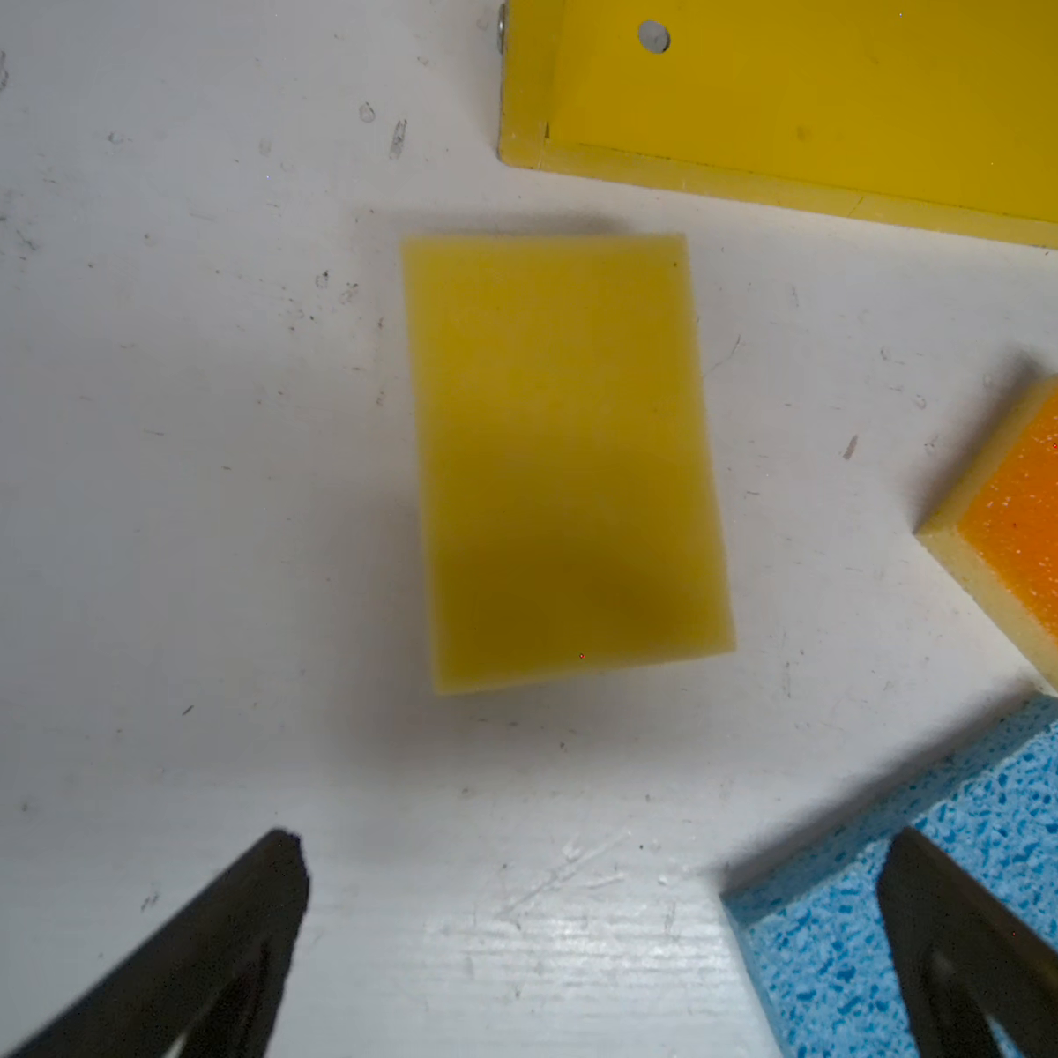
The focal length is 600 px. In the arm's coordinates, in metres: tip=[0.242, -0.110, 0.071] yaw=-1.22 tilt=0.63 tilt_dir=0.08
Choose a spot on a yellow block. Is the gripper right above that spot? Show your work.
Yellow block: at (566, 459)
Spot straight below the gripper: (534, 758)
Offset right in the picture ≈ 0.003 m
Offset up in the picture ≈ 0.069 m
Picture right, in the arm's axes = (cos(yaw), sin(yaw)) = (cos(-1.22), sin(-1.22)) = (0.344, -0.939)
Picture up, in the arm's axes = (-sin(yaw), cos(yaw)) = (0.939, 0.344)
Move = offset right * picture right + offset up * picture up = 0.003 * (0.344, -0.939) + 0.069 * (0.939, 0.344) = (0.066, 0.021) m
New position = tip + move = (0.242, -0.110) + (0.066, 0.021) = (0.308, -0.089) m
Length of the move = sqrt(0.066^2 + 0.021^2) = 0.069 m
Lined up (within 0.02 m)? 0.069 >= 0.02, so no
